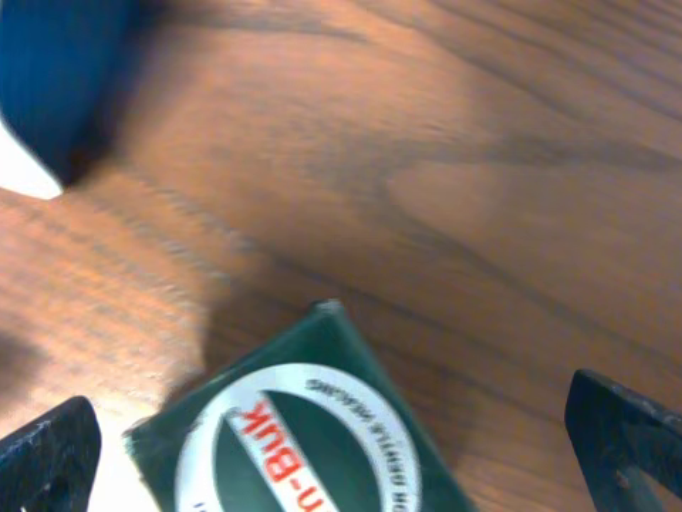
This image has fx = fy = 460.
Aiming the tool tip at the dark green Zam-Buk box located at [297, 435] without moving forward requires 0 cm to the left and 1 cm down.
The dark green Zam-Buk box has a depth from the camera of 11 cm.
